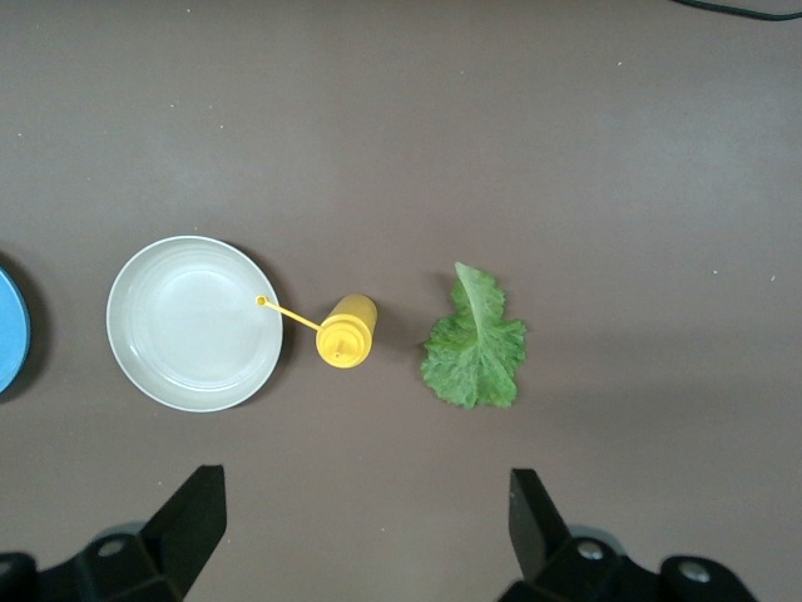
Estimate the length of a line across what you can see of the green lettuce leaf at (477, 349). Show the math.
Real span ≈ 13.8 cm
Edge pixels: (458, 404), (500, 288)
Span in pixels = √((500 − 458)² + (404 − 288)²) = 123 px
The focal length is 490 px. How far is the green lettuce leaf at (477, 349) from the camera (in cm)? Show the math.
Depth = focal length × real span ÷ span in pixels = 490 × 13.8 ÷ 123 = 55.0 cm
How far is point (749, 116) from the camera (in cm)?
51.2
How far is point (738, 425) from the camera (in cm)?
55.7
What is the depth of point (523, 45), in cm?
50.9
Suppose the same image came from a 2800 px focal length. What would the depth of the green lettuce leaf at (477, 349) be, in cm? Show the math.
Depth = focal length × real span ÷ span in pixels = 2800 × 13.8 ÷ 123 = 314.1 cm
